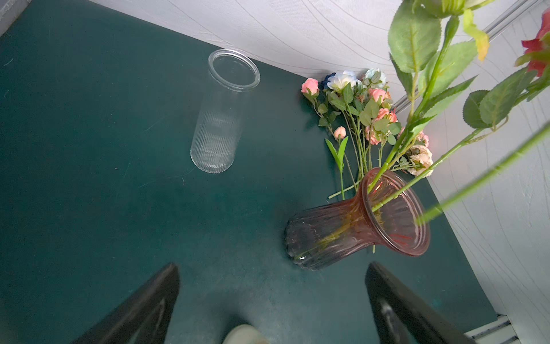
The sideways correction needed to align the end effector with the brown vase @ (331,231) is 0.088 meters right.
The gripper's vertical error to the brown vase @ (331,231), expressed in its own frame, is 0.112 meters down.
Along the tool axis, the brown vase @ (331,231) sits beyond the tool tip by 0.143 meters.
